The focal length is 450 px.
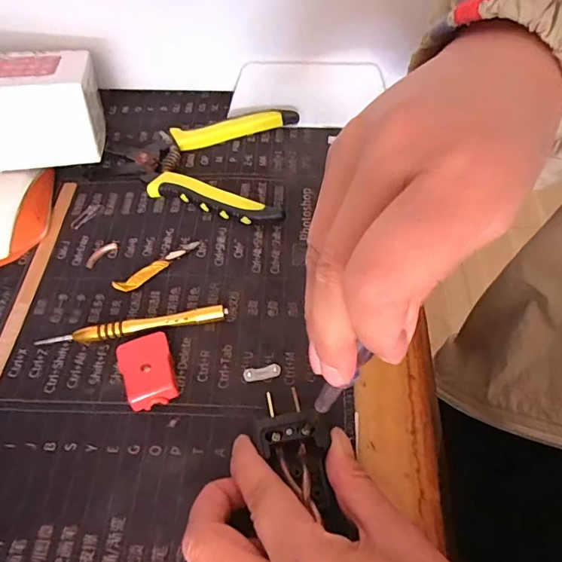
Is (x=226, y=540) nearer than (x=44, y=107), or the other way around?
(x=226, y=540)

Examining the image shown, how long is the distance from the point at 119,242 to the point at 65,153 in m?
0.072

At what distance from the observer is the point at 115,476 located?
0.772ft

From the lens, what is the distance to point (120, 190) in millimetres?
346

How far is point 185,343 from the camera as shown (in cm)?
27.3

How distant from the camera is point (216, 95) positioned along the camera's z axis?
396mm

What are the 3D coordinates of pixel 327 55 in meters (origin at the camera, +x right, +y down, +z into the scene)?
(0.036, -0.177, 0.355)

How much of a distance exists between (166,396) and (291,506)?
0.097m

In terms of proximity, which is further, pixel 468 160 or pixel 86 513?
pixel 86 513

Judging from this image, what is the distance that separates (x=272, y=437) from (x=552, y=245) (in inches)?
8.52

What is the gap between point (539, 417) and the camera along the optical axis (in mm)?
296

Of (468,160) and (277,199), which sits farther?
(277,199)

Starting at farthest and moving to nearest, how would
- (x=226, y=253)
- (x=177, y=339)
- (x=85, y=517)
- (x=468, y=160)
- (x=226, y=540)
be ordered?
1. (x=226, y=253)
2. (x=177, y=339)
3. (x=85, y=517)
4. (x=226, y=540)
5. (x=468, y=160)

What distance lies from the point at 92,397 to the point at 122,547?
8.0 centimetres

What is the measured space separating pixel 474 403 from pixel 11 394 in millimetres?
330

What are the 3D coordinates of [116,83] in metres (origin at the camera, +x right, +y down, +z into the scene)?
(-0.144, -0.173, 0.397)

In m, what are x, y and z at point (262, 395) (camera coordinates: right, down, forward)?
(-0.010, 0.064, 0.256)

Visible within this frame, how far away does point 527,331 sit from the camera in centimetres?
33.0

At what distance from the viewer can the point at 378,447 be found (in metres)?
0.241

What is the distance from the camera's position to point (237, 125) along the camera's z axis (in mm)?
366

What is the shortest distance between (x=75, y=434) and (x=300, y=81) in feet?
0.992

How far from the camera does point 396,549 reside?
0.176m

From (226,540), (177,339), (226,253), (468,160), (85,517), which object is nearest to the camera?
(468,160)
